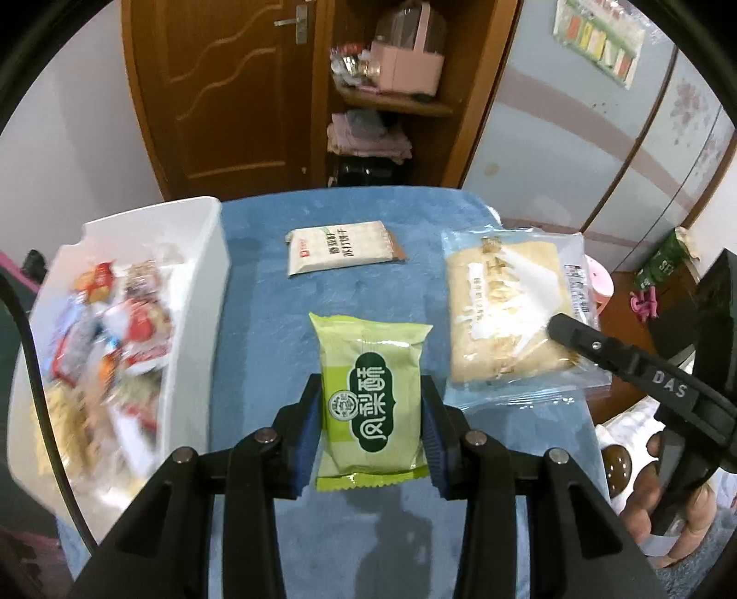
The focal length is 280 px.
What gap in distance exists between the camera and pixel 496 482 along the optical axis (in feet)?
0.187

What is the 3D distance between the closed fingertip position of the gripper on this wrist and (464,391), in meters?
0.083

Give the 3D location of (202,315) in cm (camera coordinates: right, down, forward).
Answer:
(-13.9, 0.3, 21.4)

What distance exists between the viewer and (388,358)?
10.3 centimetres

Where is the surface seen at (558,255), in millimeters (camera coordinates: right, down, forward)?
(141, -42, 171)

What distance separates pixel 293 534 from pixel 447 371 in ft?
0.665

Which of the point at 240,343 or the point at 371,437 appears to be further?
the point at 240,343

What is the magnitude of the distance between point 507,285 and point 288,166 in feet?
4.548

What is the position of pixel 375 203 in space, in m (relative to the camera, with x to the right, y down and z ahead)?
(0.013, -0.152, 0.377)

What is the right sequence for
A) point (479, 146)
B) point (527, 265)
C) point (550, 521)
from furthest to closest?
point (479, 146) → point (527, 265) → point (550, 521)

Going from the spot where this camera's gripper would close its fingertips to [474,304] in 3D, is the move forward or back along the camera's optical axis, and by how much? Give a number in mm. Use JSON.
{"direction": "forward", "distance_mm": 51}

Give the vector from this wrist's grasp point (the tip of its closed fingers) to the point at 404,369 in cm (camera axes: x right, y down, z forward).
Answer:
(1.4, -1.4, -2.8)

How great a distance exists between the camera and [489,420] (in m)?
0.237

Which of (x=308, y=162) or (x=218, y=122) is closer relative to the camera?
(x=218, y=122)

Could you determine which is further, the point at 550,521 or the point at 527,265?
the point at 527,265

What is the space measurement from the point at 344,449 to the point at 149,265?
1.004ft

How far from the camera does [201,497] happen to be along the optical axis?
0.181 feet

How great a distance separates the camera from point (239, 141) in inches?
42.19

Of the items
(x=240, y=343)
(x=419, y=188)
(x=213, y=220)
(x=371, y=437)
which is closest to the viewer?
(x=371, y=437)

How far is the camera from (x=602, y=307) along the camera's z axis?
3.120 feet

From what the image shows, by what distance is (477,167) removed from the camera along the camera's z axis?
0.716m

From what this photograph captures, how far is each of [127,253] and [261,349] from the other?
0.238 m

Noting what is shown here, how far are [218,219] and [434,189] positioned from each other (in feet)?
1.071

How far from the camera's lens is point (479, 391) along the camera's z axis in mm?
172

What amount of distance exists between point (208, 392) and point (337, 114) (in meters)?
1.203

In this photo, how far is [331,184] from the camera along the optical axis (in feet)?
3.563

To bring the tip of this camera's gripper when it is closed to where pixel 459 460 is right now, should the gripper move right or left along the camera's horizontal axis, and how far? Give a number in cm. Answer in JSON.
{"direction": "right", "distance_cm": 2.7}
